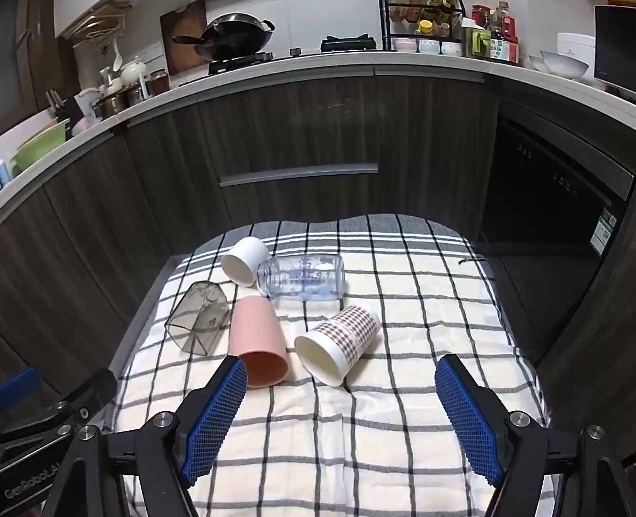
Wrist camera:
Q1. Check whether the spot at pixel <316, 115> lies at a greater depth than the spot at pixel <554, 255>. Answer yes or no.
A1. yes

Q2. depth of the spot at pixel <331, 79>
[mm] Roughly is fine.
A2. About 803 millimetres.

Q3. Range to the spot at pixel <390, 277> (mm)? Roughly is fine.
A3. Its depth is about 465 millimetres.

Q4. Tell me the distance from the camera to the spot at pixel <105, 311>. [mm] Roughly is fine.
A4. About 876 millimetres from the camera.

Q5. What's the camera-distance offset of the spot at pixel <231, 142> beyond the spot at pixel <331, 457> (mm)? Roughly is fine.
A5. The gap is 708 millimetres.

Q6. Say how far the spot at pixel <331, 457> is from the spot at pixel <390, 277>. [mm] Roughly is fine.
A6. Straight line: 292 millimetres.

